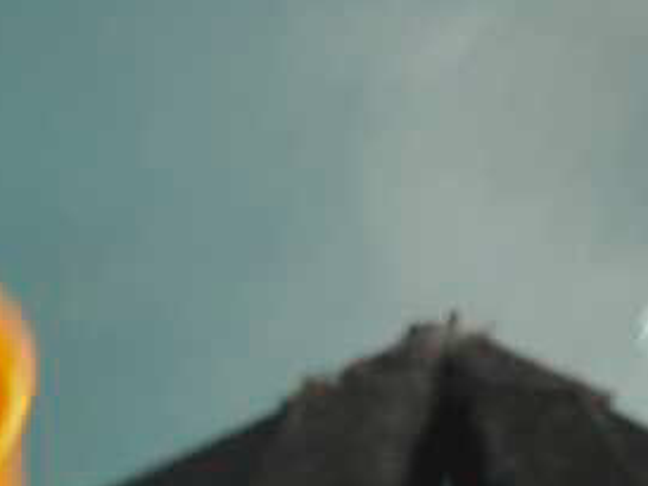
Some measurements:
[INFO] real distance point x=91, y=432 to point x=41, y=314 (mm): 39
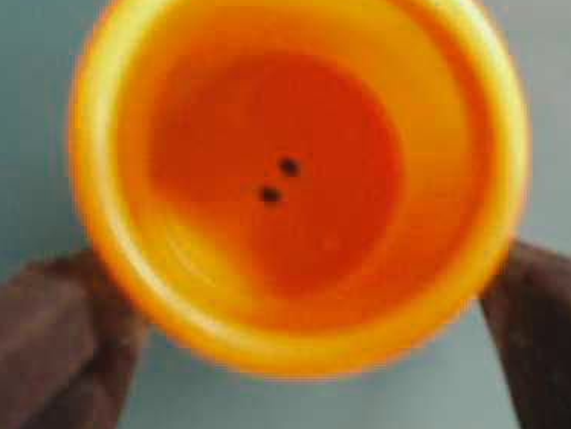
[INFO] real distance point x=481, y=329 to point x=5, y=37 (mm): 112
